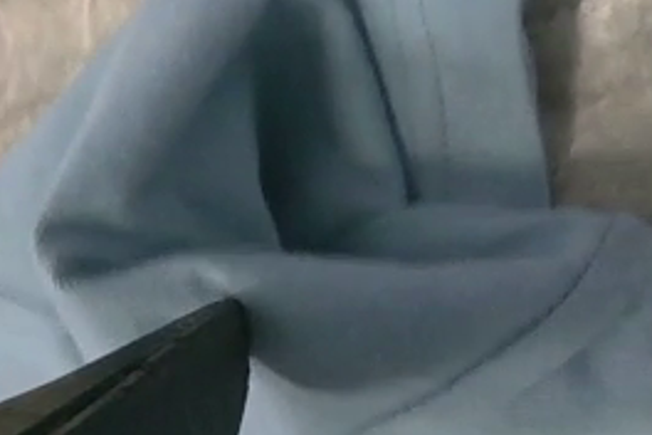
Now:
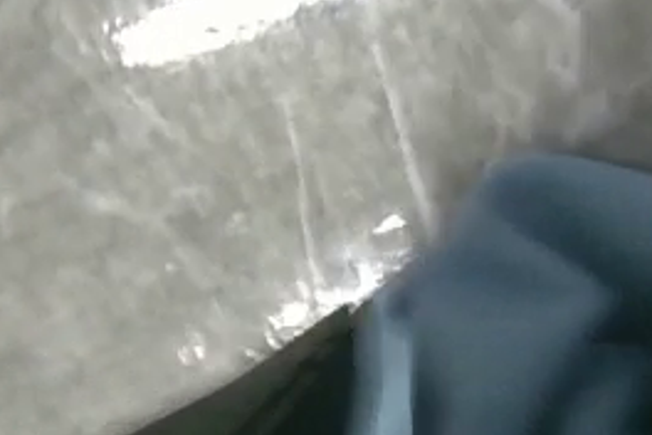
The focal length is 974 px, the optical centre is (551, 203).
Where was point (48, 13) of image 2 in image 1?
out of view
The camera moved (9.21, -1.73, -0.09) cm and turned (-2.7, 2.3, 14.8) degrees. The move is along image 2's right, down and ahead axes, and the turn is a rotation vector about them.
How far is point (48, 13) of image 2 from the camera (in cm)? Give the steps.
Match in image 1: out of view, so can't triangulate
Depth ≈ 15.5 cm
